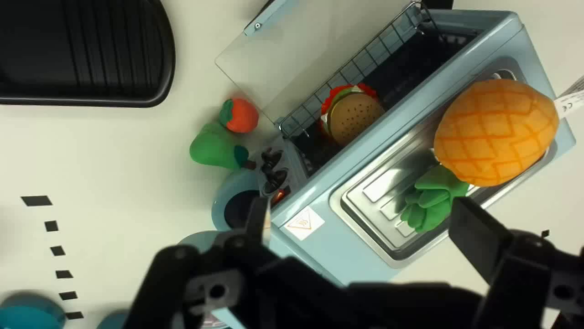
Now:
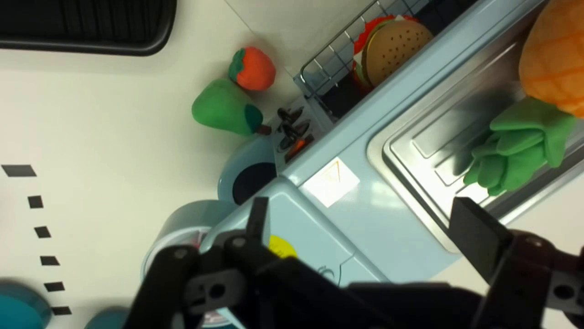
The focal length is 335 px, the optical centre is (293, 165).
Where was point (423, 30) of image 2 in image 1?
[372, 103]
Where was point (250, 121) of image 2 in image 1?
[238, 159]
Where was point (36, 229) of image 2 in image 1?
[52, 248]
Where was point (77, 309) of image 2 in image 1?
[88, 313]
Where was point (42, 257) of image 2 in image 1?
[57, 272]
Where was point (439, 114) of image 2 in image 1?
[383, 171]
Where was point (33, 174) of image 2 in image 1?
[50, 203]
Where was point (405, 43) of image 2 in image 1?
[358, 114]
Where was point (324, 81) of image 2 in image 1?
[296, 127]
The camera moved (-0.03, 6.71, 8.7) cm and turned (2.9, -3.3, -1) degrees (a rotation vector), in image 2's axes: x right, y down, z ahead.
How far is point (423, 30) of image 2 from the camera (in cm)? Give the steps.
In image 1: (372, 103)
Lens distortion: small
Corrected for the turn = (372, 103) rotated by (-2.9, 3.3, 1) degrees = (393, 121)
Shift in y = 121 - 30 = 91 px
Pixels from centre = 121 - 165 = -44 px
Depth = (focal length * move down - pixels from centre * move ahead) / shift = (335 * 6.71 - (-44) * 8.7) / 91 = (2247.85 - (-382.8)) / 91 = 2630.65 / 91 = 28.9 cm
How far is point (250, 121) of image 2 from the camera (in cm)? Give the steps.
In image 1: (238, 159)
Lens distortion: small
Corrected for the turn = (238, 159) rotated by (-2.9, 3.3, 1) degrees = (258, 175)
Shift in y = 175 - 121 = 54 px
Pixels from centre = 175 - 165 = 10 px
Depth = (focal length * move down - pixels from centre * move ahead) / shift = (335 * 6.71 - 10 * 8.7) / 54 = (2247.85 - 87) / 54 = 2160.85 / 54 = 40.0 cm
